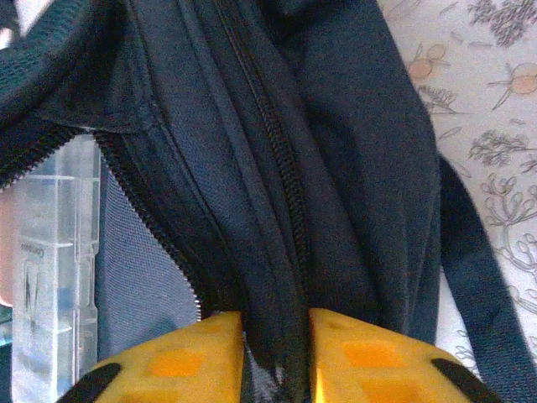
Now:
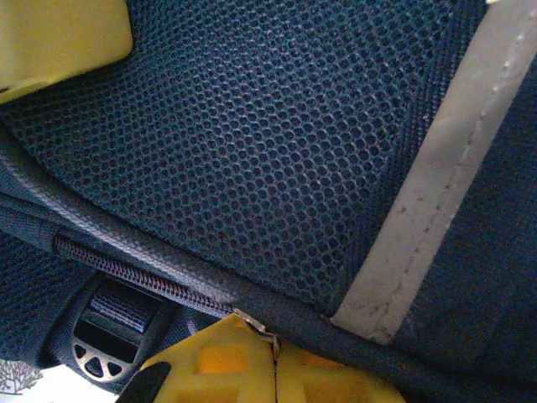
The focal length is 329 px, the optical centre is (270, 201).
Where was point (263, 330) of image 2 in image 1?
on the gripper
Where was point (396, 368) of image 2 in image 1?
on the gripper
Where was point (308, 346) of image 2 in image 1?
on the gripper
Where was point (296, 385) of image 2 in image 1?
on the gripper
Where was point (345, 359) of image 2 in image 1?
on the gripper
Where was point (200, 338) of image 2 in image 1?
on the gripper
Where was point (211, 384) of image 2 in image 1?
on the gripper
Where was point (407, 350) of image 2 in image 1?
on the gripper
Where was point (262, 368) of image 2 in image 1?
on the gripper
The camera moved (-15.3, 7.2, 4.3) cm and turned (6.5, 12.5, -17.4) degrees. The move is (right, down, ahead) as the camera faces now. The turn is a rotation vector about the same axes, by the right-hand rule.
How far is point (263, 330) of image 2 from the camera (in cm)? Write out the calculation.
In image 1: it moves with the camera, so can't triangulate
Estimated depth ≈ 7.3 cm
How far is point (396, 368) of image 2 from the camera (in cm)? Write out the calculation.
In image 1: it moves with the camera, so can't triangulate
Estimated depth ≈ 6.0 cm
